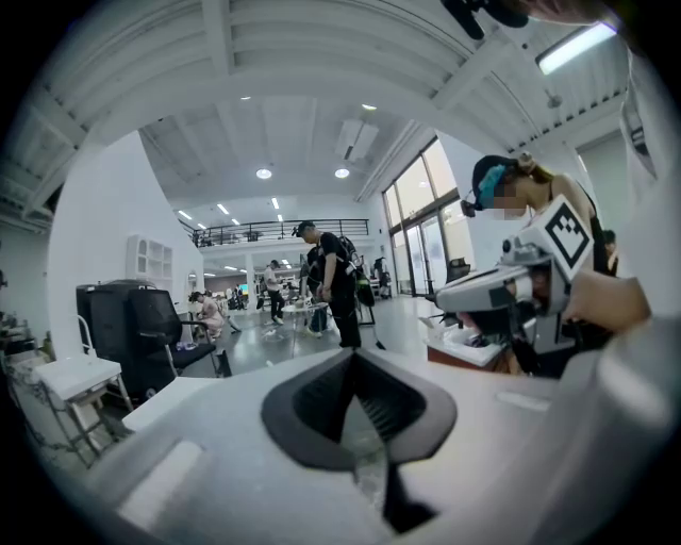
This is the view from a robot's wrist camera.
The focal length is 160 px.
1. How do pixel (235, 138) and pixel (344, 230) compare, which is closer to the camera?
It's pixel (235, 138).
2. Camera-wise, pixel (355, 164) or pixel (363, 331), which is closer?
Pixel (363, 331) is in front.
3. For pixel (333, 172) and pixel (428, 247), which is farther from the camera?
That's pixel (333, 172).
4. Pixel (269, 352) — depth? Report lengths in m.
1.92 meters or so.
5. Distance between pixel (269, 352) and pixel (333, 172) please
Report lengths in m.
Approximately 6.23 meters.
